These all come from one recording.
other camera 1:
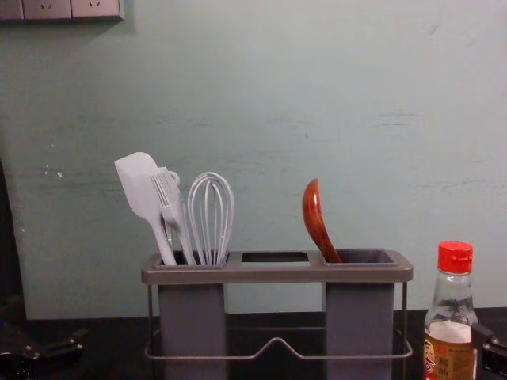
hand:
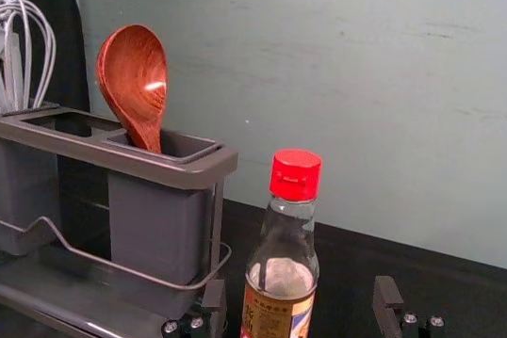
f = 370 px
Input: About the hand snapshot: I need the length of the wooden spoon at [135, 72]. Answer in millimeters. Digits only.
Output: 73
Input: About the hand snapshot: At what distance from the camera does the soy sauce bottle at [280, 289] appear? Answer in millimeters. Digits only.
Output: 227
